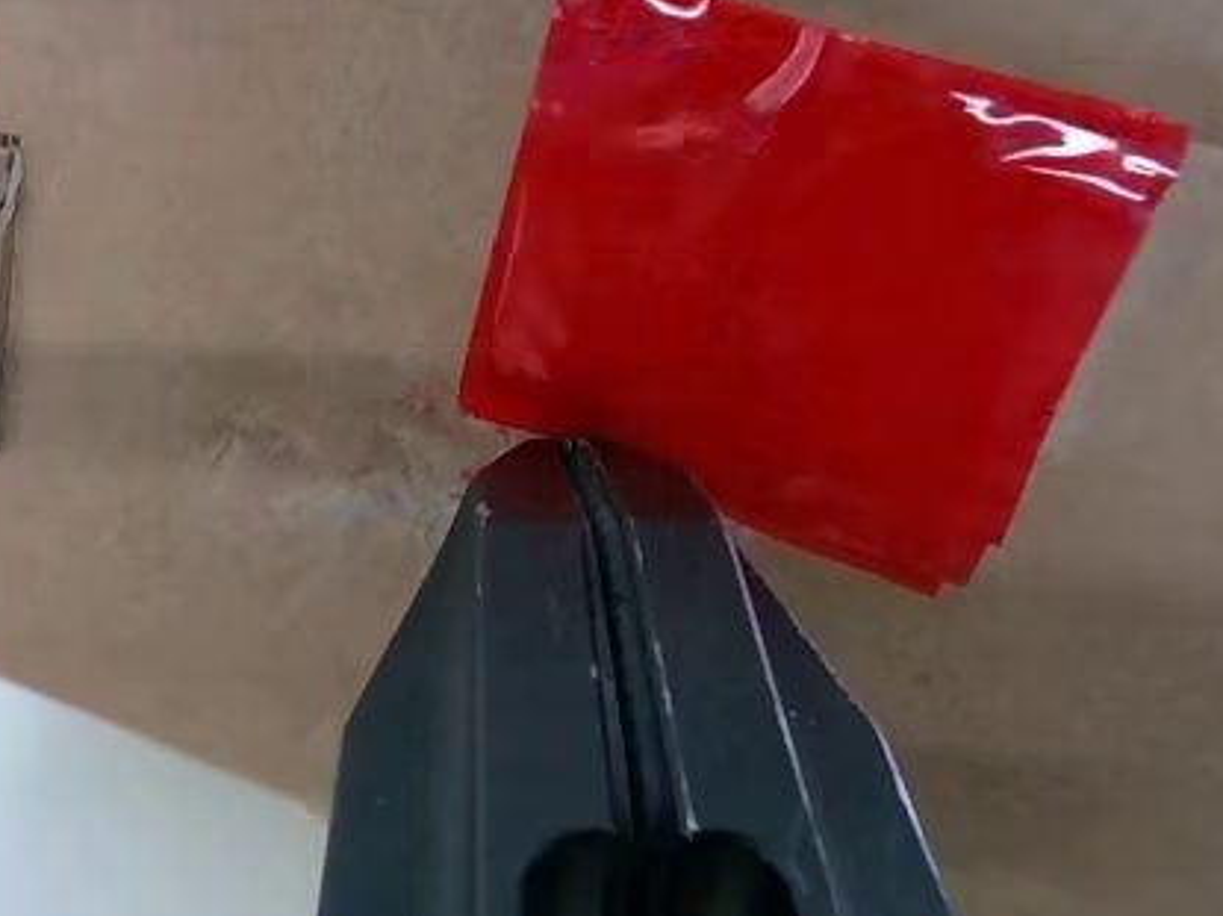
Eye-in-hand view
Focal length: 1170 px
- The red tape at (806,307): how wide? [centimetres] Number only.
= 4.4
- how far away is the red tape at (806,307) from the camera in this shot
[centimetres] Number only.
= 8.8
